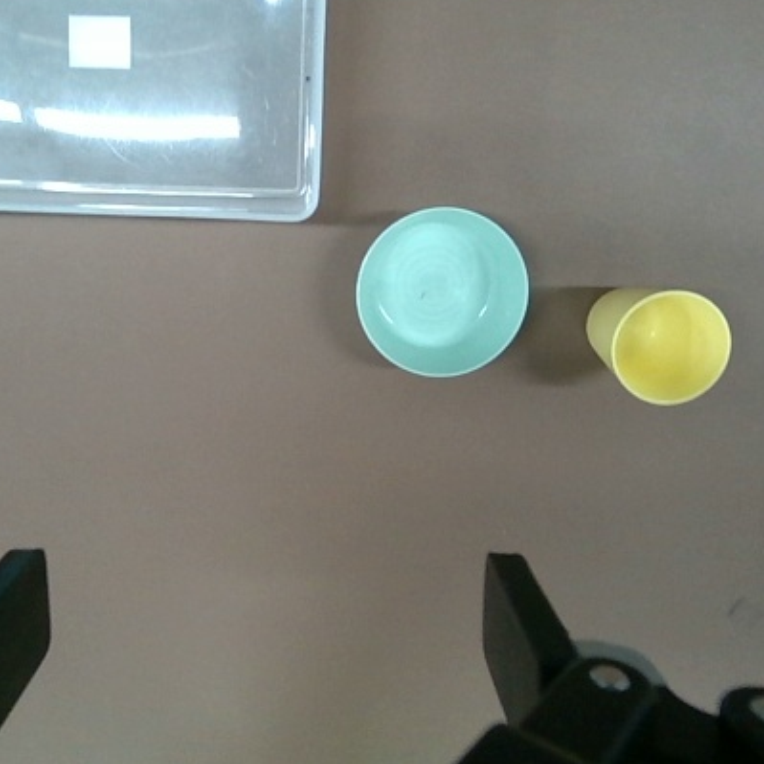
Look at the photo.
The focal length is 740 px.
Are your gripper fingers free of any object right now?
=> Yes, they hold nothing.
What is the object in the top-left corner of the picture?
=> A clear plastic container or lid
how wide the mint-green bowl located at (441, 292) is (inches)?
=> Approximately 4.8 in.
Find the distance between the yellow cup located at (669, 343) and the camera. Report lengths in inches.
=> The depth is 20.9 in.
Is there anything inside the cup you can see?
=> No, the cup is empty.
